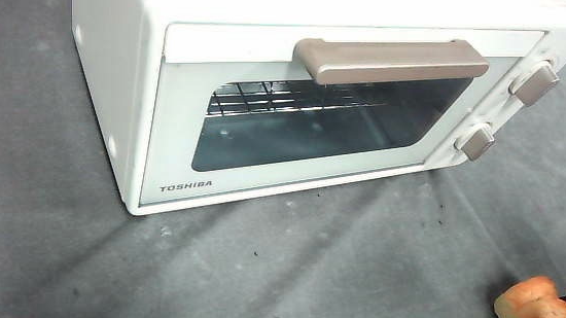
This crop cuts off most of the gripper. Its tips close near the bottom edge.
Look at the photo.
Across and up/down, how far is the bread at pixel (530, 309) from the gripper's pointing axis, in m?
right by 0.233 m, down by 0.147 m
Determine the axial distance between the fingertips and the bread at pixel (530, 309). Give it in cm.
approx. 24.8 cm
